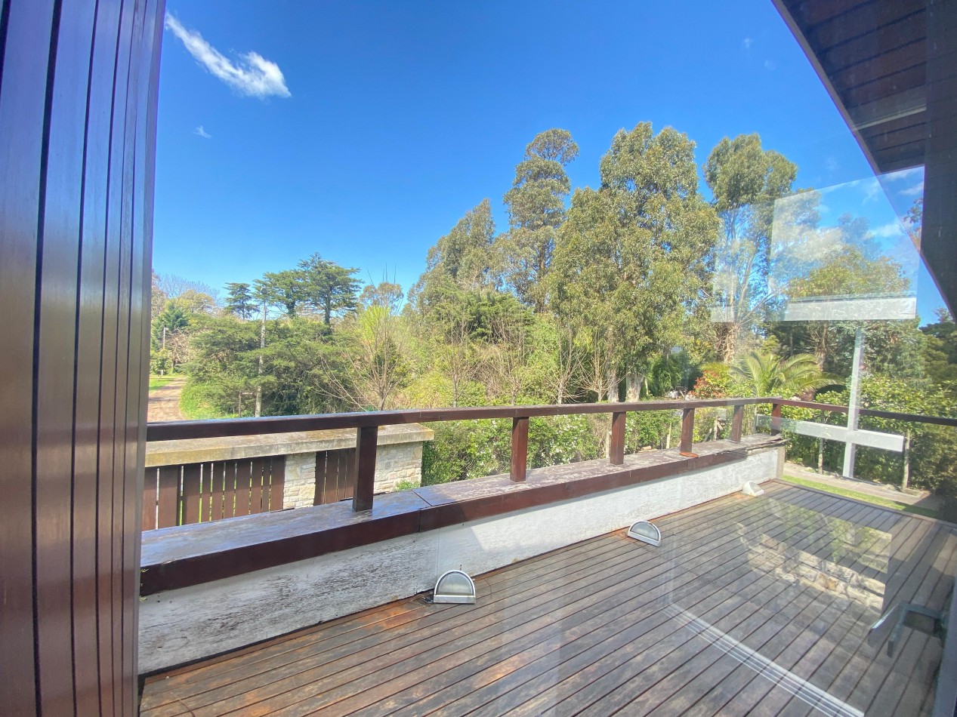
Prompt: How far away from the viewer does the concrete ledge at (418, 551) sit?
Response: around 3.626 metres

